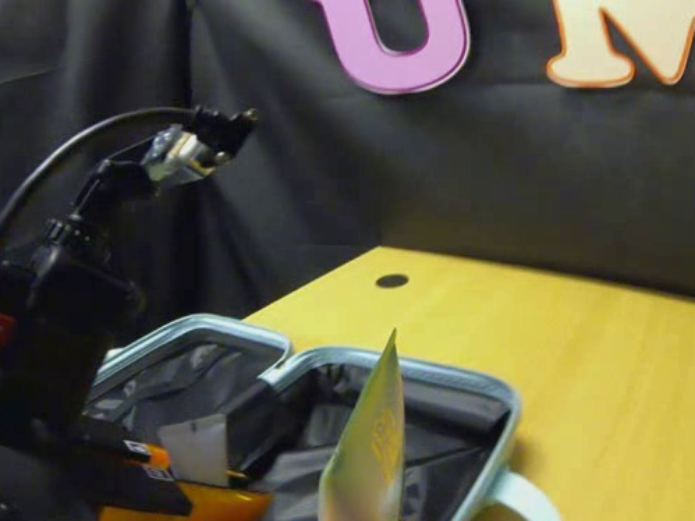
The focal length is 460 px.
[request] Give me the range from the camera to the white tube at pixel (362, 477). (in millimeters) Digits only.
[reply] 96
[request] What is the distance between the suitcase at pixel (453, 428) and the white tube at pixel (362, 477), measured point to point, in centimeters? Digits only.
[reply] 30.2
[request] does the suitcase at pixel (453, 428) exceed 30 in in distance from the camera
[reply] no
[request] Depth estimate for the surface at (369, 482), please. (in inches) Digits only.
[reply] 3.8
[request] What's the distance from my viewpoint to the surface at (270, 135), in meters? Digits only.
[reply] 0.860
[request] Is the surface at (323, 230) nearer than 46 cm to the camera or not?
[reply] no
